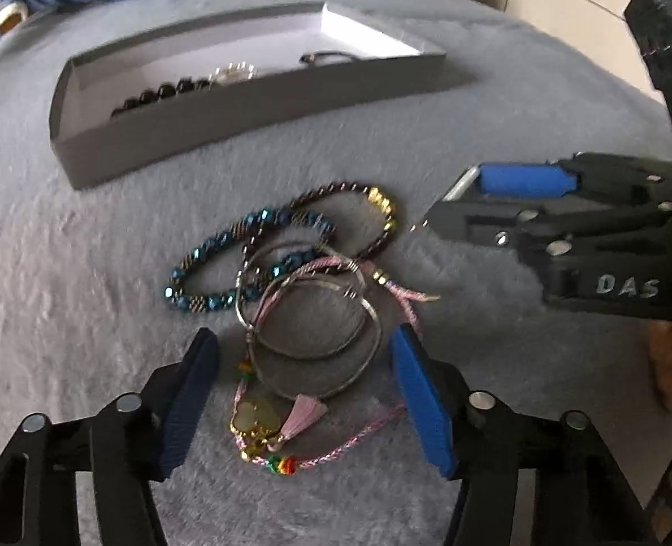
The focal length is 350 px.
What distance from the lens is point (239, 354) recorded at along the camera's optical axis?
4.60 inches

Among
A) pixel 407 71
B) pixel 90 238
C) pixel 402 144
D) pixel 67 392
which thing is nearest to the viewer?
pixel 67 392

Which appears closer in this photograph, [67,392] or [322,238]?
[67,392]

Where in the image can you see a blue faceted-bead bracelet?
[215, 270]

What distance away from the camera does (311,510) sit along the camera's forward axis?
8.7 centimetres

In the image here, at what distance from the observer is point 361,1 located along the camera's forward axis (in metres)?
0.514

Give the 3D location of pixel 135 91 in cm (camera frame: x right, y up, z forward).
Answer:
(-16.5, 15.0, 22.6)

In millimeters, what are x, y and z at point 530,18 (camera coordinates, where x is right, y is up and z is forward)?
(881, 1064, 1027)

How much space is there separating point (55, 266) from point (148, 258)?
0.052 metres

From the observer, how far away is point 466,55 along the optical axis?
0.353m

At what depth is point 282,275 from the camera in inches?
5.33

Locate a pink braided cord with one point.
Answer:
(351, 440)

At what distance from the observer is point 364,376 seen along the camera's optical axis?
0.384 feet

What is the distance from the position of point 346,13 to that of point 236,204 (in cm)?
29.3

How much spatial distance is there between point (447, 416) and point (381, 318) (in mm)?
62

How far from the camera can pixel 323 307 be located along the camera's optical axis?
133 millimetres

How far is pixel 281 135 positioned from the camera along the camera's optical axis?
0.197 m

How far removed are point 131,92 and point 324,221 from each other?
8.61 inches

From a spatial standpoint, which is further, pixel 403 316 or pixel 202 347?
pixel 403 316
